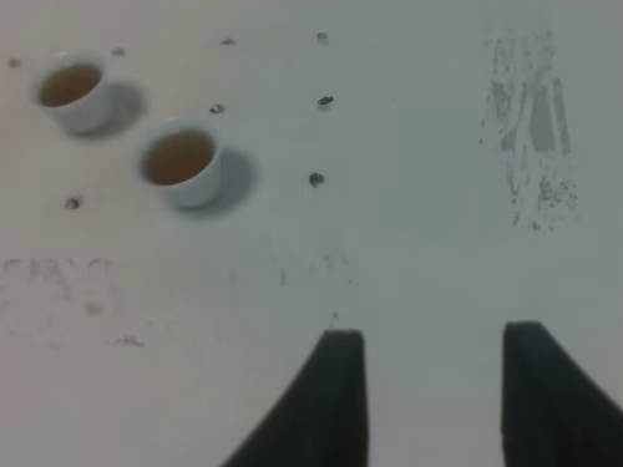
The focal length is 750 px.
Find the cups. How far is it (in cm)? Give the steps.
Position in the image: (75, 92)
Edge pixels: (62, 52), (77, 133)
Span in the image = sqrt((77 - 62)^2 + (133 - 52)^2) = 82 px
Physical span: about 5.5 cm
Depth = focal length * physical span / span in the image = 750 * 5.5 / 82 = 50.3 cm
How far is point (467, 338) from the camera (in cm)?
39.6
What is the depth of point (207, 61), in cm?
56.4
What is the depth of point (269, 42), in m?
0.569
